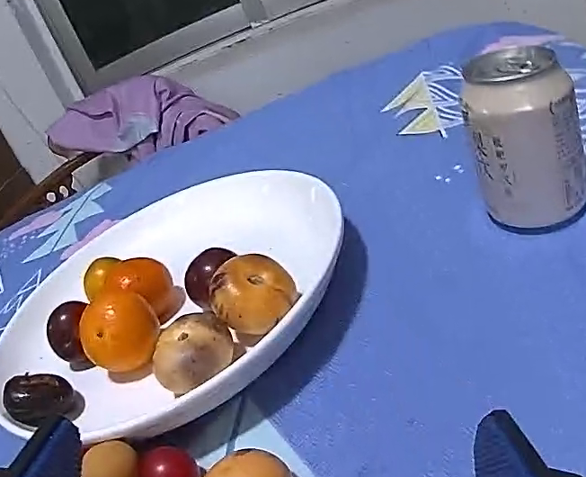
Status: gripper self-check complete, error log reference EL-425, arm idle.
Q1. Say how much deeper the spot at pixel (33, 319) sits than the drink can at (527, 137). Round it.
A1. 13 centimetres more distance.

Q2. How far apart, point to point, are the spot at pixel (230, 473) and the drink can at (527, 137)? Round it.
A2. Close to 21 centimetres.

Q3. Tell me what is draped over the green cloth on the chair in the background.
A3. The cloth on the chair is purple, not green, and nothing clear is draped over it.

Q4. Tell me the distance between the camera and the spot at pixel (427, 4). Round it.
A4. The depth is 130 centimetres.

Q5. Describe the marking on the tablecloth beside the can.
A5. It has yellow triangular shapes with white line drawings.

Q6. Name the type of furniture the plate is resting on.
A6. A cloth-covered table.

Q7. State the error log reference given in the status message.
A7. The error log reference is EL-425.

